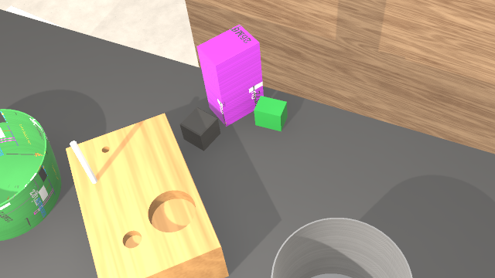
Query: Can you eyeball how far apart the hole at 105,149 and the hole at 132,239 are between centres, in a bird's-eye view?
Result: 9.6 centimeters
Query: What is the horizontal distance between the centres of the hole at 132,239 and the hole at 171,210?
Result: 3.8 centimeters
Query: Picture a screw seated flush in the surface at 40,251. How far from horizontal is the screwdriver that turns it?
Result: 90 degrees
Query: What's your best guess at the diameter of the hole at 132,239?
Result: 1.5 centimeters
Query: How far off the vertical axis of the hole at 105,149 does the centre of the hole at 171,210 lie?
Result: 9.2 centimeters
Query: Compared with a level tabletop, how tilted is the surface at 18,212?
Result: 83 degrees
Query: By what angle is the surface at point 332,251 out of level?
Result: 87 degrees
